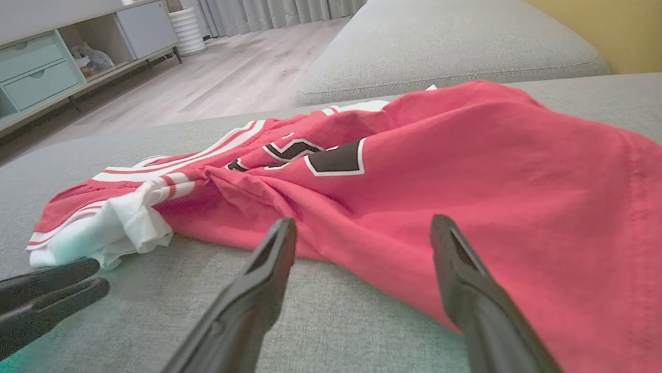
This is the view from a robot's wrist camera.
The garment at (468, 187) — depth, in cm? Depth: 15.4 cm.
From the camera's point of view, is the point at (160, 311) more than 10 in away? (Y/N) N.
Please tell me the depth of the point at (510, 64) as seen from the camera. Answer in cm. I'd estimate 51.3 cm.
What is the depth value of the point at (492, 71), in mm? Roughly 513 mm.
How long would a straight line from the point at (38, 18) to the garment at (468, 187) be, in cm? That's roughly 293.0 cm.
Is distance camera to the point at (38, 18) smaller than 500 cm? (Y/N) Y.
